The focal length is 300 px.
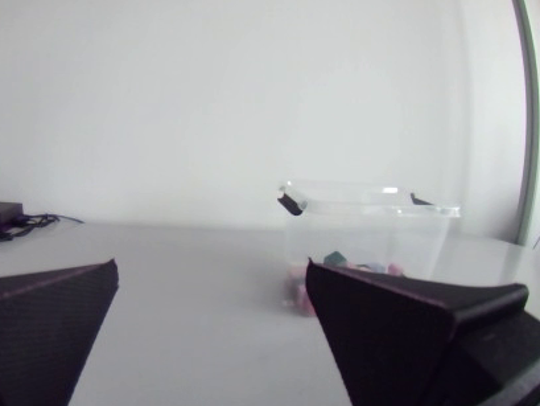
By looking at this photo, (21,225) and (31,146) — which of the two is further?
(31,146)

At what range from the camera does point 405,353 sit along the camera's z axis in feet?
0.196

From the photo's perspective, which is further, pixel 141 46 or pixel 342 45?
pixel 342 45

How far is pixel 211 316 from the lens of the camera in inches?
15.76

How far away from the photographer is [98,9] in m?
0.598

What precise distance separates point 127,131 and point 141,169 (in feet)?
0.362

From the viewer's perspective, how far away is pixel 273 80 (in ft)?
2.483

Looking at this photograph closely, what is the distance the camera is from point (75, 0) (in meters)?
0.571

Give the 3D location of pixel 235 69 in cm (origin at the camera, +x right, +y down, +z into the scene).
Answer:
(-8.0, -35.0, 72.8)

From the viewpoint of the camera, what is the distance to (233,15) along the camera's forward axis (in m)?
0.691

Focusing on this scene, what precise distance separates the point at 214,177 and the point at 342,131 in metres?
0.388

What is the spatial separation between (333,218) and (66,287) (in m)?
0.338

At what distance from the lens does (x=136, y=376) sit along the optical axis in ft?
0.855

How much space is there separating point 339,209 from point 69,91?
29.28 inches

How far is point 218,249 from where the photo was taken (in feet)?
2.161

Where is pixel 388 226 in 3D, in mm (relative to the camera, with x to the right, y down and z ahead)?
(166, 33, 394)

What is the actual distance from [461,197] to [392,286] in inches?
46.57

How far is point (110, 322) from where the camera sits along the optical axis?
0.340 m

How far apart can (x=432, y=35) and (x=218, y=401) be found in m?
1.168

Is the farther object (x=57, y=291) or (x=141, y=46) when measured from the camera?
(x=141, y=46)

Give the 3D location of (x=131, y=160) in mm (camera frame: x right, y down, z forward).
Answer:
(-362, -111, 720)
